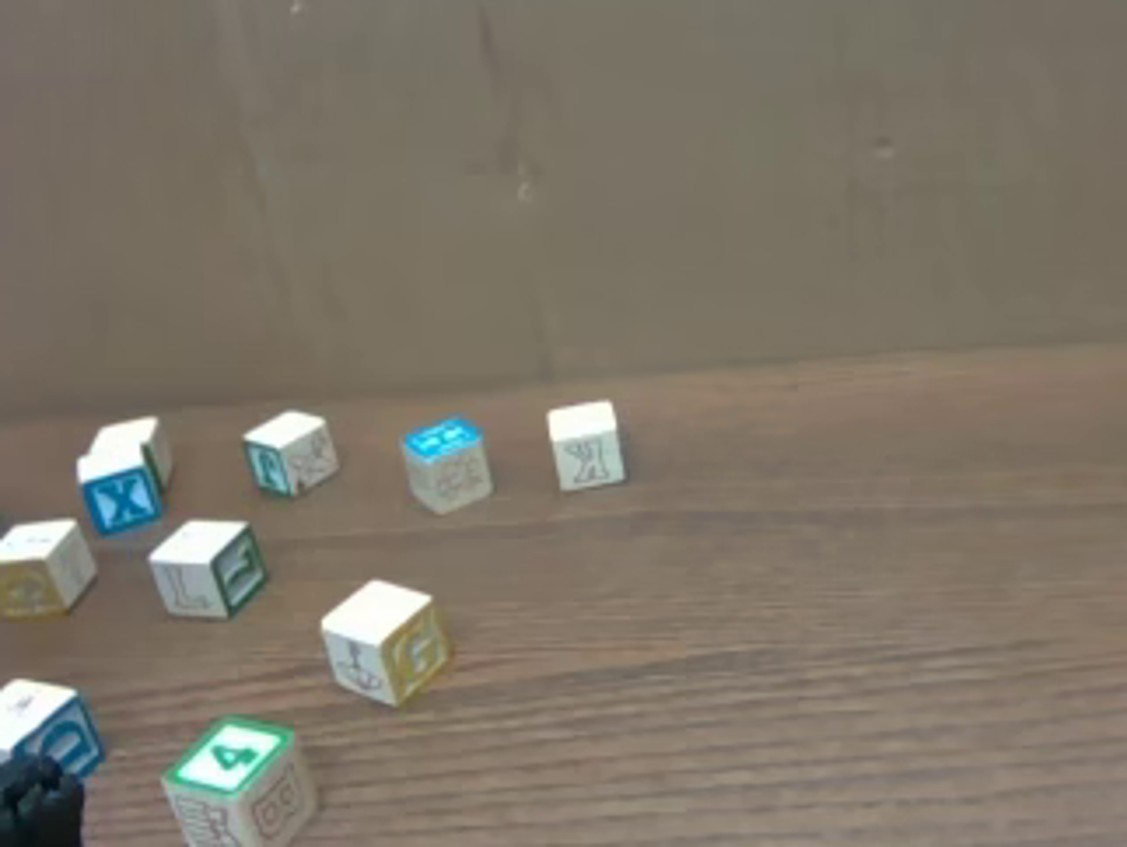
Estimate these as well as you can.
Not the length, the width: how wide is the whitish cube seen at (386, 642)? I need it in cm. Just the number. 4.5
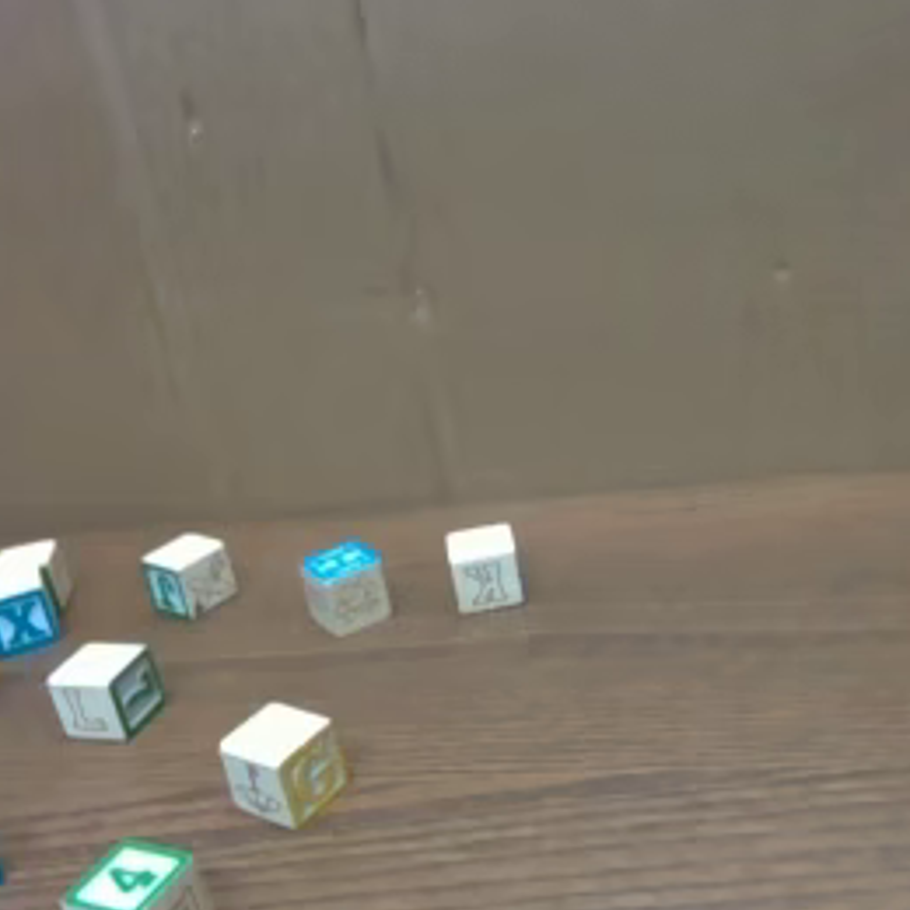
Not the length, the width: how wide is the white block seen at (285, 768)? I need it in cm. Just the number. 4.5
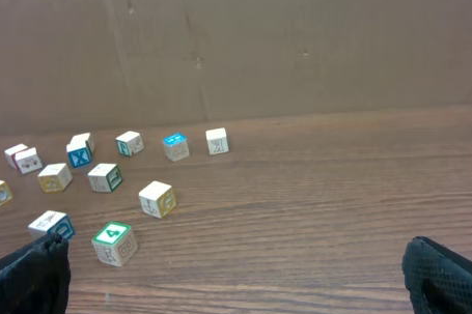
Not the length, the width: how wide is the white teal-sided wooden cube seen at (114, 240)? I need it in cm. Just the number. 4.6
